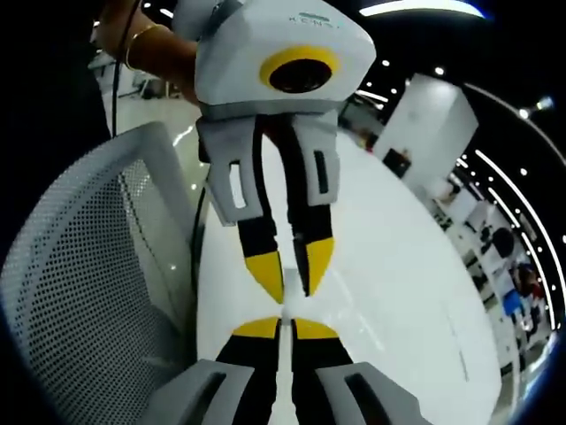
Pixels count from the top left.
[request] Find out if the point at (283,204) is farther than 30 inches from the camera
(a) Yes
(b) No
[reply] b
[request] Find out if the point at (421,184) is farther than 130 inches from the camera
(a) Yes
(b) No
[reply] b
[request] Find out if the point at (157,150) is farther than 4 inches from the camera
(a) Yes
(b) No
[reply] a
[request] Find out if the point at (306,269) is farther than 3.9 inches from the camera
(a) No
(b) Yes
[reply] b
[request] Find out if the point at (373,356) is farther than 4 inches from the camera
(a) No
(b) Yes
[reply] b
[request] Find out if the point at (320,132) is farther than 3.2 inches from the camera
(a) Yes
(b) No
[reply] a
